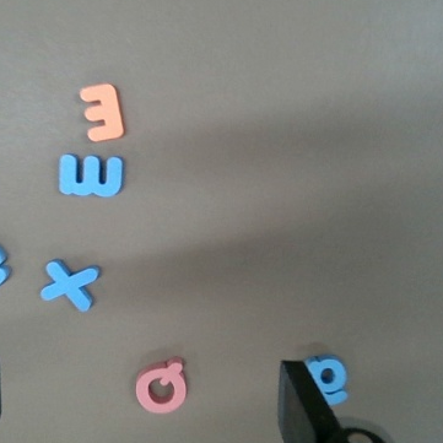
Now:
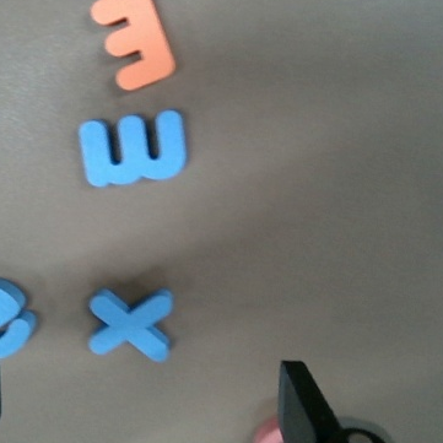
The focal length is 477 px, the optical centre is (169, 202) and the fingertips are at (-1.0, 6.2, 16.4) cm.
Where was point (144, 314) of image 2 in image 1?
[79, 279]
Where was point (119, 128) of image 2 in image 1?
[84, 161]
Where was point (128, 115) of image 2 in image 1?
[91, 155]
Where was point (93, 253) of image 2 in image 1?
[54, 234]
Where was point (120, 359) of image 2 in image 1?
[58, 305]
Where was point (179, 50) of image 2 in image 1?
[128, 124]
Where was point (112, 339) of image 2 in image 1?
[56, 291]
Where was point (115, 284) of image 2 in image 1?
[65, 256]
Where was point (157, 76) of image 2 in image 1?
[112, 136]
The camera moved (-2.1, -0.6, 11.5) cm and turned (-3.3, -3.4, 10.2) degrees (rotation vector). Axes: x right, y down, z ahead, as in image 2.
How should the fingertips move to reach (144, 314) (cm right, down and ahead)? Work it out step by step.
Match in image 1: (79, 279)
Lens distortion: small
With the camera's turn undone = (79, 279) rotated by (3.3, 3.4, -10.2) degrees = (121, 263)
Disparity in y = 263 - 314 = -51 px
Pixels from centre = 263 - 202 = 61 px
Depth = (focal length * move down - pixels from centre * move ahead) / disparity = (477 * (-0.6) - 61 * 11.5) / (-51) = (-286.2 - 701.5) / (-51) = -987.7 / (-51) = 19.4 cm
Right of the camera = (x - centre x) * depth / focal length = (144 - 169) * 19.4 / 477 = -1.0 cm
Down from the camera = (y - centre y) * depth / focal length = (314 - 202) * 19.4 / 477 = 4.6 cm
From the fingertips = (right, down, depth) - fingertips = (-1.0, 4.6, 19.4) - (-1.0, 6.2, 16.4) = (0.0, -1.6, 3.0) cm
Between the fingers? no
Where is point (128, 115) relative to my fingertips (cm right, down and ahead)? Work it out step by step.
Match in image 1: (91, 155)
Lens distortion: small
With the camera's turn undone = (91, 155) rotated by (3.3, 3.4, -10.2) degrees = (110, 140)
Disparity in y = 140 - 115 = 25 px
Pixels from centre = 140 - 202 = -62 px
Depth = (focal length * move down - pixels from centre * move ahead) / disparity = (477 * (-0.6) - (-62) * 11.5) / 25 = (-286.2 - (-713)) / 25 = 426.8 / 25 = 17.1 cm
Right of the camera = (x - centre x) * depth / focal length = (128 - 169) * 17.1 / 477 = -1.5 cm
Down from the camera = (y - centre y) * depth / focal length = (115 - 202) * 17.1 / 477 = -3.1 cm
From the fingertips = (right, down, depth) - fingertips = (-1.5, -3.1, 17.1) - (-1.0, 6.2, 16.4) = (-0.5, -9.3, 0.7) cm
Between the fingers? no
